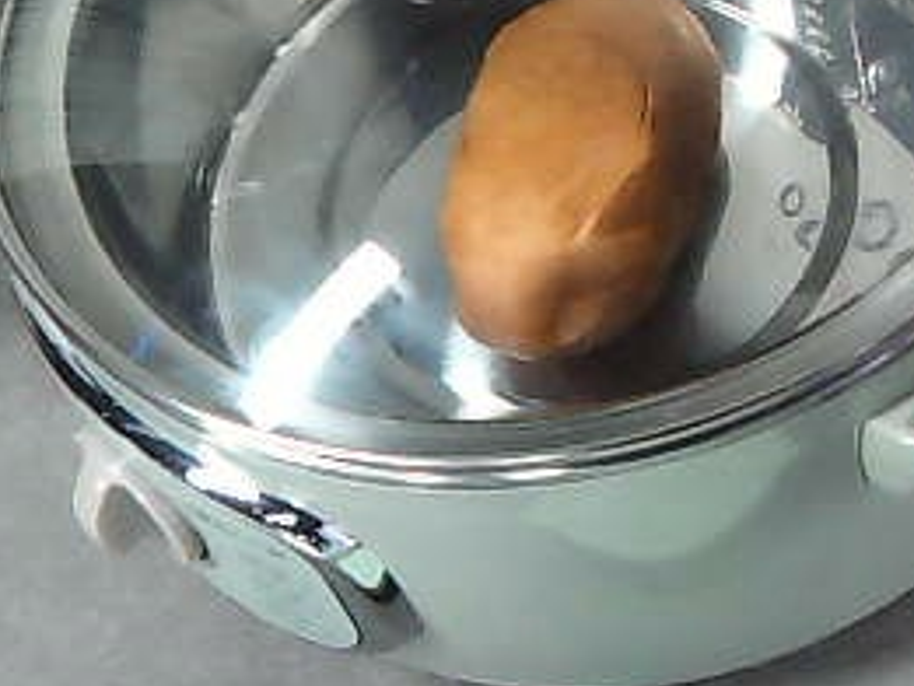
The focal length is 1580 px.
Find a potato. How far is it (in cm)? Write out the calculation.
Pixel: (593, 110)
Endpoints: (458, 138), (703, 199)
Apparent span = √((703 - 458)² + (199 - 138)²) = 252 px
Actual span ≈ 5.6 cm
Distance from the camera = focal length · actual span / apparent span = 1580 · 5.6 / 252 = 35.1 cm
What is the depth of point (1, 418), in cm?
47.4
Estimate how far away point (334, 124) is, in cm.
43.4
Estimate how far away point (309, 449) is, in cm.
28.5
